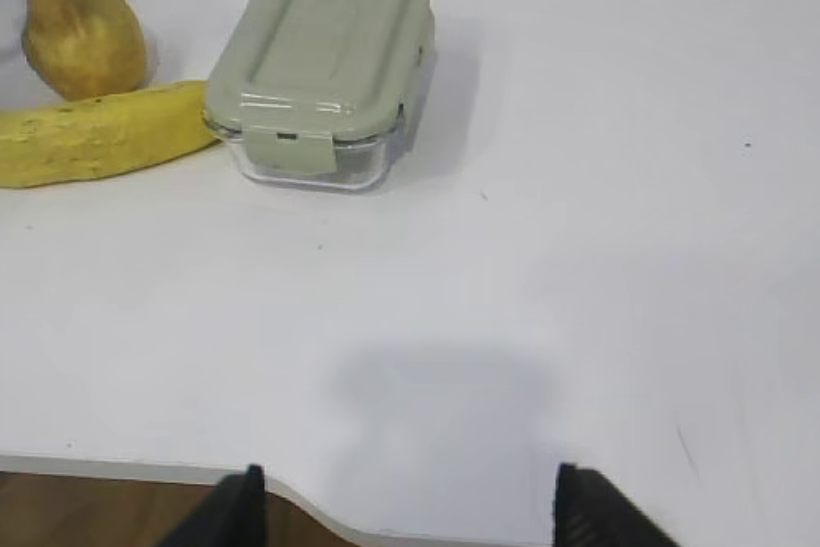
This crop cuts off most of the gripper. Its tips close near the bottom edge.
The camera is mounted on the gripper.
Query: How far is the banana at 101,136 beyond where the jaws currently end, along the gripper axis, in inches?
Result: Approximately 14.0 inches.
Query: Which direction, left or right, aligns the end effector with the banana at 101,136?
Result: Left.
